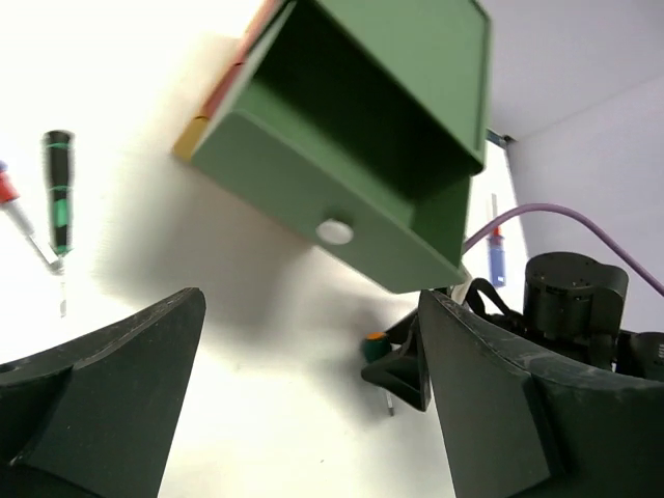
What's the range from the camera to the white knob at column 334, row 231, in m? 0.250 meters
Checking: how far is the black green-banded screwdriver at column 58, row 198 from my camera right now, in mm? 313 millimeters
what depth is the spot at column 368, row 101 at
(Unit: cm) 34.7 centimeters
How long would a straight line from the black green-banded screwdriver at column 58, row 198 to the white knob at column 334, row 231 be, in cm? 22.3 centimeters
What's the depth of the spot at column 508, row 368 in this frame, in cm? 7.7 centimeters
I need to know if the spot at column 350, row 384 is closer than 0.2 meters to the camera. no
